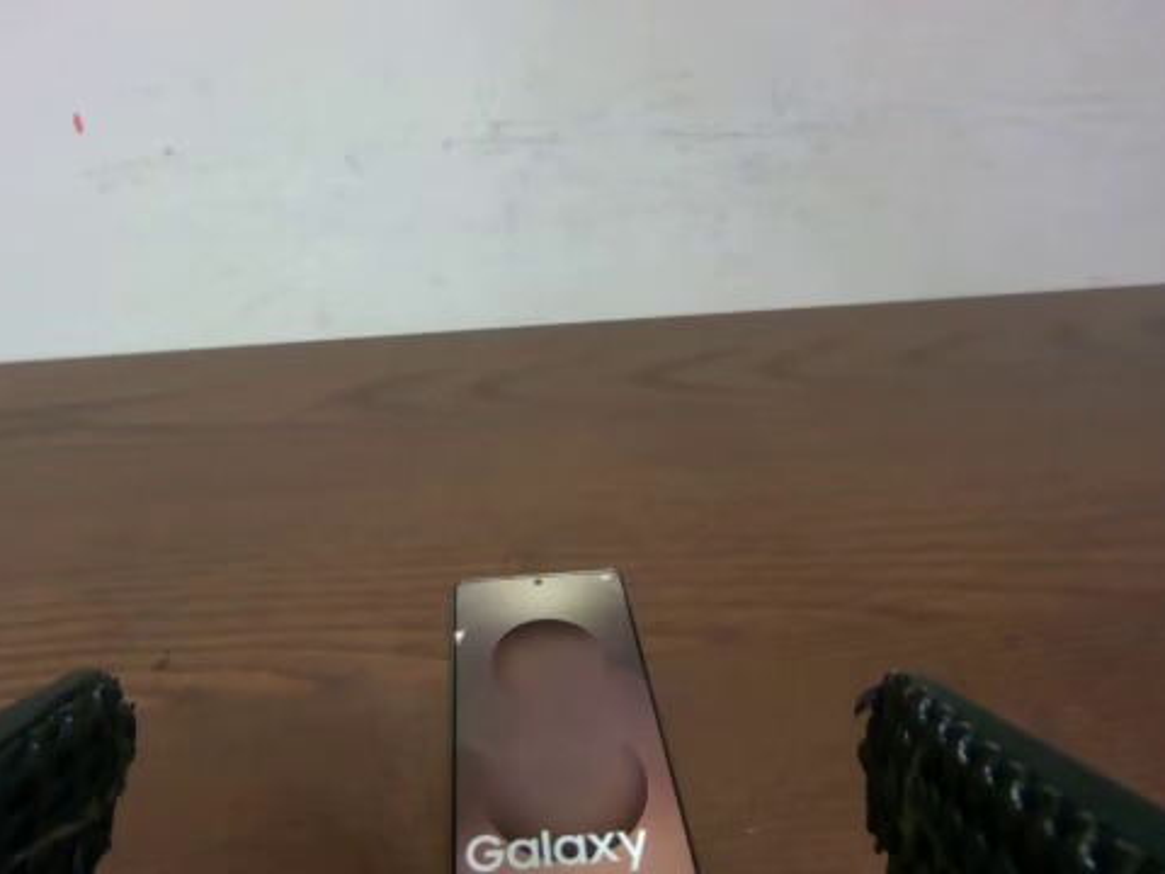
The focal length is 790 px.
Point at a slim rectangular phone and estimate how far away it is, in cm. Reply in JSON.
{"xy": [561, 773], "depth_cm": 26.9}
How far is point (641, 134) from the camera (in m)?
0.567
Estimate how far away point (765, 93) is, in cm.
56.5
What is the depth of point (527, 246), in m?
0.597
